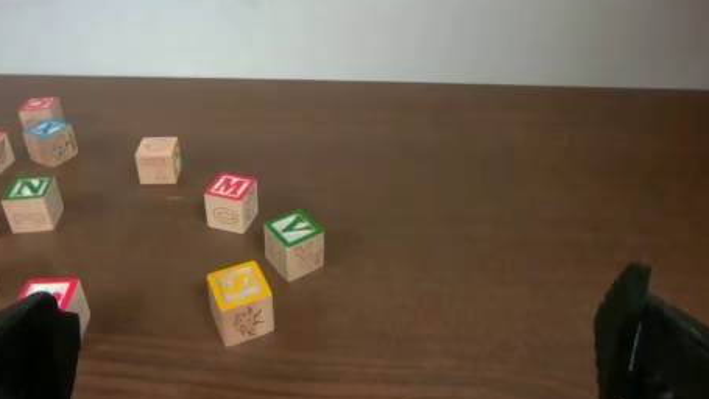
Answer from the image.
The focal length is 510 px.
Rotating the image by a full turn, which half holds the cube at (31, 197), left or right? left
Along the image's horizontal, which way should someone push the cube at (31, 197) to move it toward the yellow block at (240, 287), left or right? right
